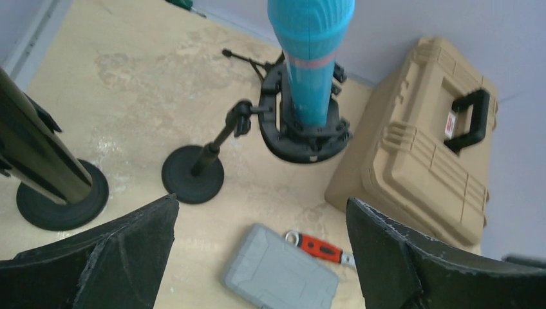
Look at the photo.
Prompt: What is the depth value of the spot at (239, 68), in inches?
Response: 24.5in from the camera.

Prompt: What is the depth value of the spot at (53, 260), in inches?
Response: 2.5in from the camera.

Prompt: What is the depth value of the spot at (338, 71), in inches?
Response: 10.3in from the camera.

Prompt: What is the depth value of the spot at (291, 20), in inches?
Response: 5.3in from the camera.

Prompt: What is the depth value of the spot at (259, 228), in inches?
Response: 18.9in from the camera.

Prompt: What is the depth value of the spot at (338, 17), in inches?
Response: 5.2in from the camera.

